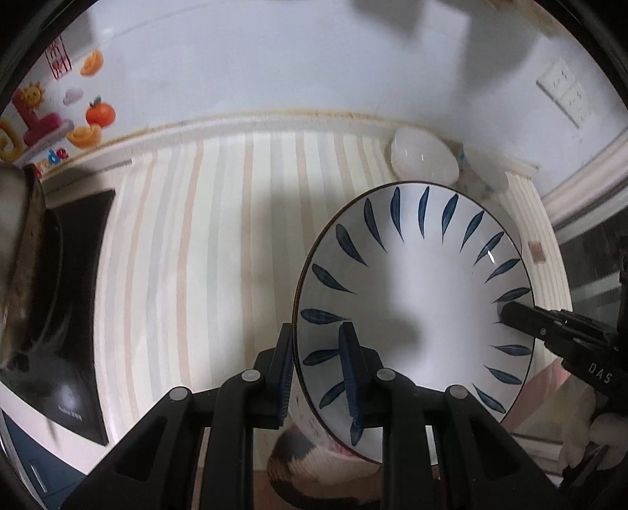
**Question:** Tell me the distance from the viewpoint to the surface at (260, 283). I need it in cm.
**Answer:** The camera is 27.3 centimetres from the surface at (260, 283).

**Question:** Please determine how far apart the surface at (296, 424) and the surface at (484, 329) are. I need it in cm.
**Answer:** Straight line: 20.7 centimetres.

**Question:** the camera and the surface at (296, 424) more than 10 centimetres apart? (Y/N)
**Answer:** Y

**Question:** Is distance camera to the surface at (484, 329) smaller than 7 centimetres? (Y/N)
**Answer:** N

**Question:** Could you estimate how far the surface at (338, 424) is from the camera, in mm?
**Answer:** Roughly 97 millimetres from the viewpoint.

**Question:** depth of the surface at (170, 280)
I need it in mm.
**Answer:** The camera is 258 millimetres from the surface at (170, 280).

